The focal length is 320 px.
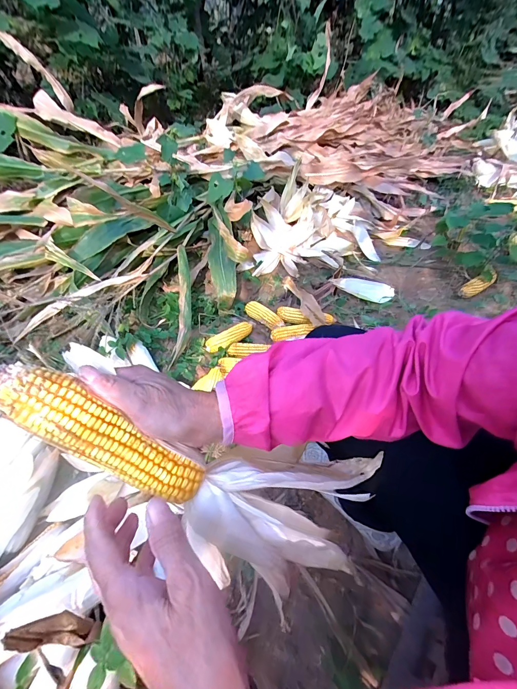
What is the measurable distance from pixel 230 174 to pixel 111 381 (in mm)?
1234

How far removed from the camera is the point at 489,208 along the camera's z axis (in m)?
1.034

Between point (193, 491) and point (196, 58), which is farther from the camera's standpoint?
point (196, 58)

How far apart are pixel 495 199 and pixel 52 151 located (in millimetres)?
2174

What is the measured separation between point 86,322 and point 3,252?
15.09 inches

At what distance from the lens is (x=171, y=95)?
1962 millimetres

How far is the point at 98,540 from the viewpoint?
0.210 m

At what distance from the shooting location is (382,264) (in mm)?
1273

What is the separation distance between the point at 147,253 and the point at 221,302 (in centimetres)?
33.1

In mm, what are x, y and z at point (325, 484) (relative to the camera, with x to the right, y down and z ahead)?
(68, 142, 322)

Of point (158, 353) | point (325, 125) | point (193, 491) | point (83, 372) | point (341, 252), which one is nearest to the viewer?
point (83, 372)

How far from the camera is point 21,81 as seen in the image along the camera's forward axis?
6.004 ft

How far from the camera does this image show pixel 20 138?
4.621ft

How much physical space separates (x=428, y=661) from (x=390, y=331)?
548mm

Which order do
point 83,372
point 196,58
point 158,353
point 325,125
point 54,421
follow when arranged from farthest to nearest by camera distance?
point 196,58 → point 325,125 → point 158,353 → point 83,372 → point 54,421

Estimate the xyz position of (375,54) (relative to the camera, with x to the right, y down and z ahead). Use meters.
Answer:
(0.661, -1.645, 1.802)

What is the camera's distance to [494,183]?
1658 mm

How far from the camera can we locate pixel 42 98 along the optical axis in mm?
1215

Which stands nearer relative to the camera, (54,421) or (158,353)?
(54,421)

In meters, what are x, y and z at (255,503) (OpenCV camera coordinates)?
(-0.003, 0.149, 0.299)

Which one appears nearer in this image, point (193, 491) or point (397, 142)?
point (193, 491)

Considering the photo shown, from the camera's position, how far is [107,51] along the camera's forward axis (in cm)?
180.7

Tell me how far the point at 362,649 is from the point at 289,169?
146.8 cm
